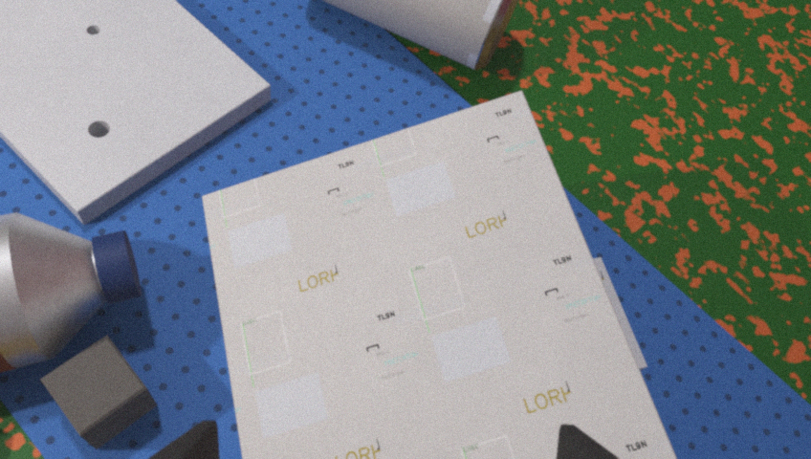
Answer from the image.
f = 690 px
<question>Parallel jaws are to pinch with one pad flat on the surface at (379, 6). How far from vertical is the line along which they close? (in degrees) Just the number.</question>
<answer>88</answer>
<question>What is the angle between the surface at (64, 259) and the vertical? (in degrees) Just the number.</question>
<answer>54</answer>
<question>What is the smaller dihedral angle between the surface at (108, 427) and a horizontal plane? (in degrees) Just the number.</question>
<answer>90</answer>
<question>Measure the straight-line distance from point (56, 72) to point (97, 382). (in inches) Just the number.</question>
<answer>7.1</answer>
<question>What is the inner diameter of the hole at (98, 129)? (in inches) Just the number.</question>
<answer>0.4</answer>
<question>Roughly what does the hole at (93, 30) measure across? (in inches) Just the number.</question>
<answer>0.3</answer>
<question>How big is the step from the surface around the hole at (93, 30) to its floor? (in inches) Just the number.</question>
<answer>0.2</answer>
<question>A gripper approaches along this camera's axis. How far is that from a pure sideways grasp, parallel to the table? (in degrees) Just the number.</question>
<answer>60</answer>
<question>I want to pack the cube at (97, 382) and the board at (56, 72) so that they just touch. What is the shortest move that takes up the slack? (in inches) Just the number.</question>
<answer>2.8</answer>
